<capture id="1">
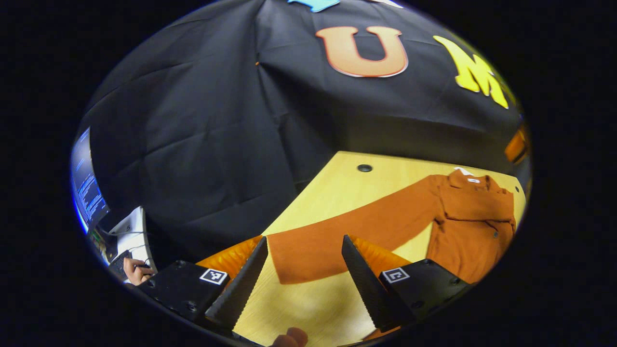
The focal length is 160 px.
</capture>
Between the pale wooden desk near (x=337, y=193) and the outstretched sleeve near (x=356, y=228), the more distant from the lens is the pale wooden desk.
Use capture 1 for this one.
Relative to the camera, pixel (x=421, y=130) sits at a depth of 39.8 centimetres.
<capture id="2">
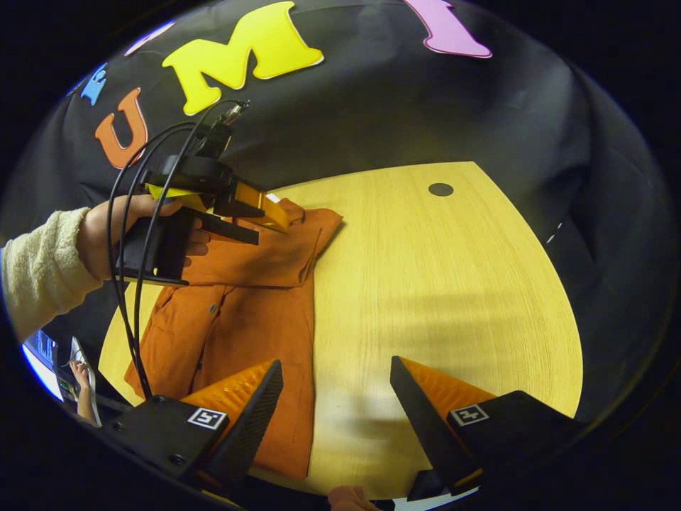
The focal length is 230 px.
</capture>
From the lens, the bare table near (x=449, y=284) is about 28.6 centimetres away.
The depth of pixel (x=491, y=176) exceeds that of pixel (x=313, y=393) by 29.6 centimetres.
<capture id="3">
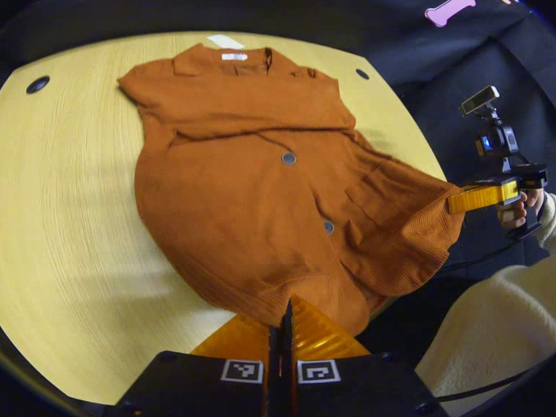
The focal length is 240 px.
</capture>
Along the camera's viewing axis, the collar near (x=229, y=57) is 38.7 centimetres out.
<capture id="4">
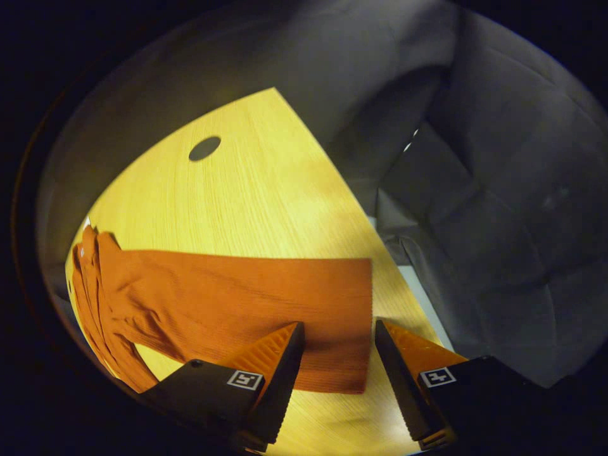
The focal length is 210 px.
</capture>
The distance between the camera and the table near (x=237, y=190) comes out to 18.8 centimetres.
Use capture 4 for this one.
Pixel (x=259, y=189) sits 18.3 centimetres from the camera.
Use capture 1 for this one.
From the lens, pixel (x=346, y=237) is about 13.9 centimetres away.
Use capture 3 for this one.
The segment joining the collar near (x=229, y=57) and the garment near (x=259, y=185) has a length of 33.6 centimetres.
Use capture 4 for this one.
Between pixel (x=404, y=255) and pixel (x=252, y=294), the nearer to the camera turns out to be pixel (x=252, y=294).
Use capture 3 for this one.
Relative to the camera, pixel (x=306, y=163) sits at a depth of 37.9 centimetres.
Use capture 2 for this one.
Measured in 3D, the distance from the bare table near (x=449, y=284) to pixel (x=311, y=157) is 47.0 centimetres.
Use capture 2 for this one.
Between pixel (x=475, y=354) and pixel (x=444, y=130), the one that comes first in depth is pixel (x=475, y=354).
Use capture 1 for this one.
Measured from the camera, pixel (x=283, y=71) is 44.8 centimetres away.
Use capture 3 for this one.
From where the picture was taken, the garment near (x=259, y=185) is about 32.7 centimetres away.
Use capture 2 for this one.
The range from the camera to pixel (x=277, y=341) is 28.8 centimetres.
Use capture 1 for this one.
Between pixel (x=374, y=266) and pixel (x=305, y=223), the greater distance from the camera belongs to pixel (x=305, y=223).
